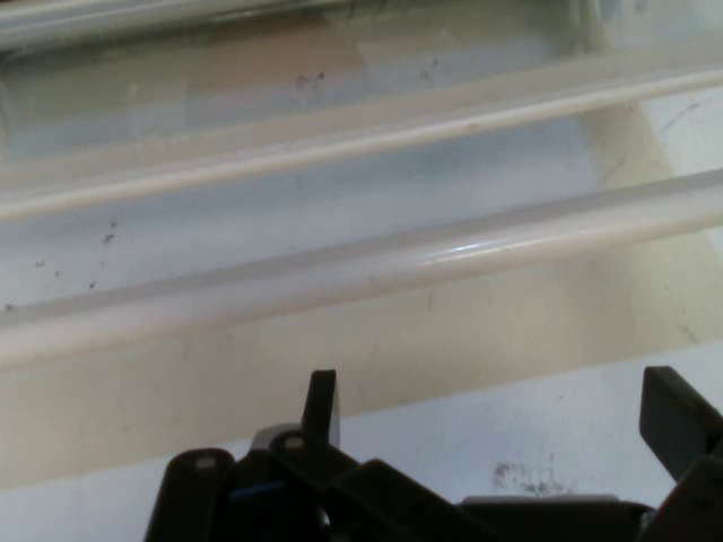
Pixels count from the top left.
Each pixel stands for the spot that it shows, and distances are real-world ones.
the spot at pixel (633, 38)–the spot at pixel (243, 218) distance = 261 millimeters
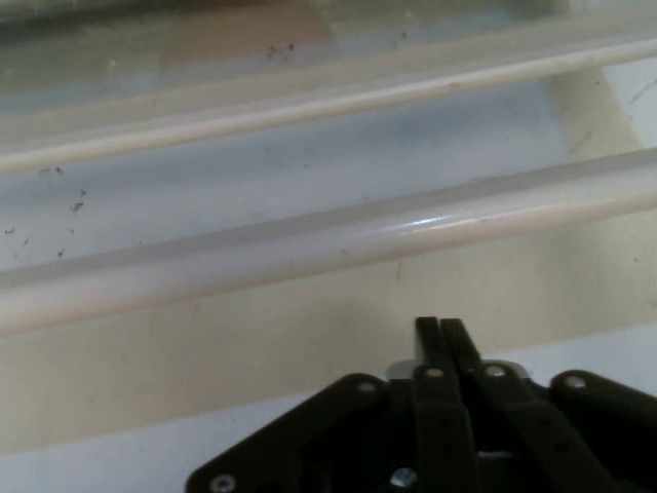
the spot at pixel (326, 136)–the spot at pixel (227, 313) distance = 120 millimeters
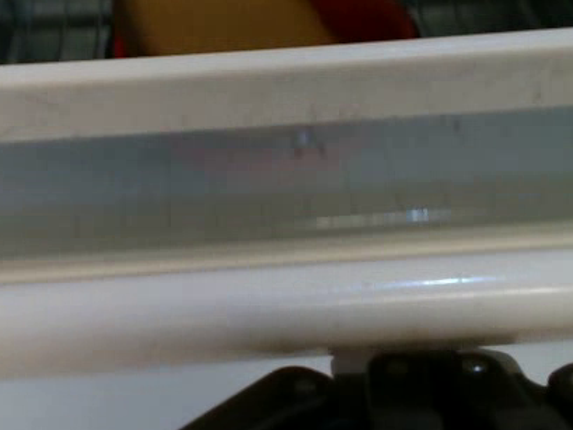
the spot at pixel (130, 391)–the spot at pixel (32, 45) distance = 279 millimeters
